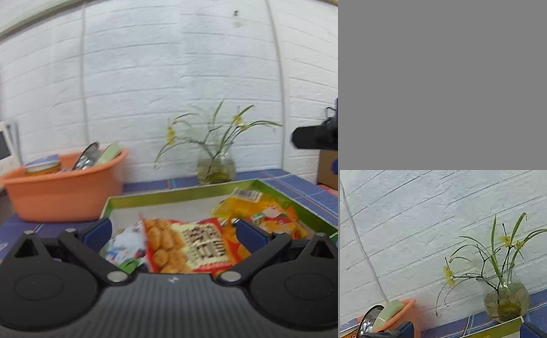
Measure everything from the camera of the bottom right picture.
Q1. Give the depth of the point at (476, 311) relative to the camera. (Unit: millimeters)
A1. 615 mm

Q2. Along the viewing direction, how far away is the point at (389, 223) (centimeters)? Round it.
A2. 65 cm

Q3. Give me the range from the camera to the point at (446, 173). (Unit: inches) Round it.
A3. 23 in

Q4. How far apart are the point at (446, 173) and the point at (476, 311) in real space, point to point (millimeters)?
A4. 406 mm

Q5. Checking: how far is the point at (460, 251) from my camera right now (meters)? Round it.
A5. 0.59 m

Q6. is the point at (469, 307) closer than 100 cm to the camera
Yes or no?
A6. yes

